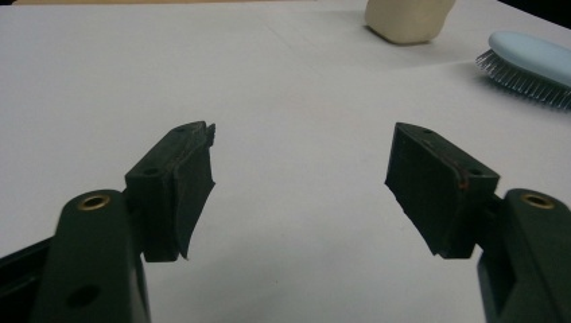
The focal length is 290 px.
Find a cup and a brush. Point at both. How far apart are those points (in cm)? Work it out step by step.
Cup: pixel (407, 18), depth ≈ 33.0 cm
Brush: pixel (529, 63), depth ≈ 26.5 cm
Difference across the image ≈ 11.3 cm
Depth difference = 33.0 - 26.5 = 6.5 cm
Straight-line distance = √(difference across the image² + depth difference²) = √(11.3² + 6.5²) = 13.0 cm
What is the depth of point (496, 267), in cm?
6.9
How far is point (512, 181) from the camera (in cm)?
20.2
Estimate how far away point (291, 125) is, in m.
0.218
